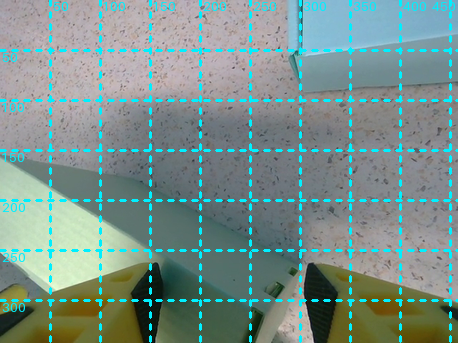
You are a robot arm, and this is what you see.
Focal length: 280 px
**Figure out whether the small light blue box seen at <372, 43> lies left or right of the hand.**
It's right for the small light blue box seen at <372, 43>.

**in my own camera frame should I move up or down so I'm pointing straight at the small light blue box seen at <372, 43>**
Looks like up.

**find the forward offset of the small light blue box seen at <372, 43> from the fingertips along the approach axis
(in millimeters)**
85mm.

